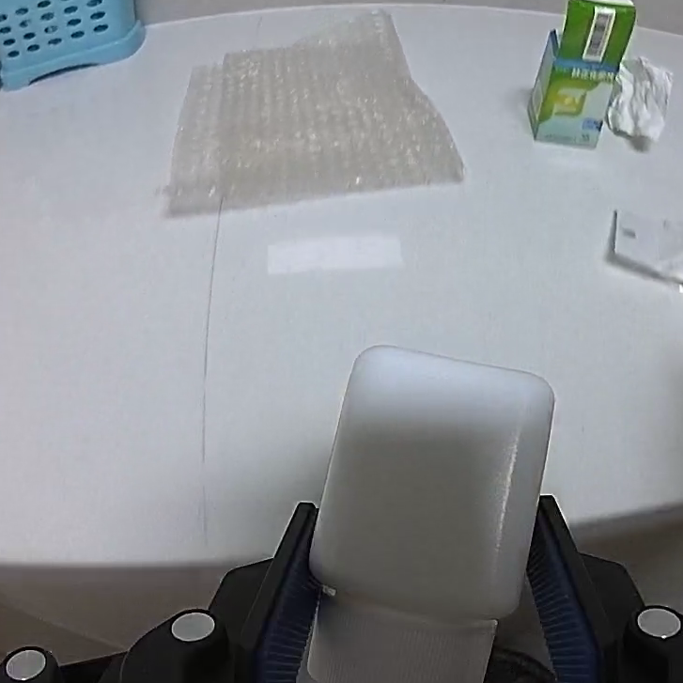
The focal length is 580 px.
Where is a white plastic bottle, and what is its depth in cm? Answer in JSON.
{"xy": [437, 498], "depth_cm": 9.6}
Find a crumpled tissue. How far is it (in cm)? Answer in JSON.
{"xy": [644, 99], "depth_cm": 38.3}
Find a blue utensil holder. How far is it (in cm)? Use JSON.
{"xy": [55, 14], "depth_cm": 37.4}
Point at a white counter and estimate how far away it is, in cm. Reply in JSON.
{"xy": [51, 348], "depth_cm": 26.6}
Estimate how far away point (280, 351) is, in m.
0.276
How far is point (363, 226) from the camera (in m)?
0.326
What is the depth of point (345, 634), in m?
0.094
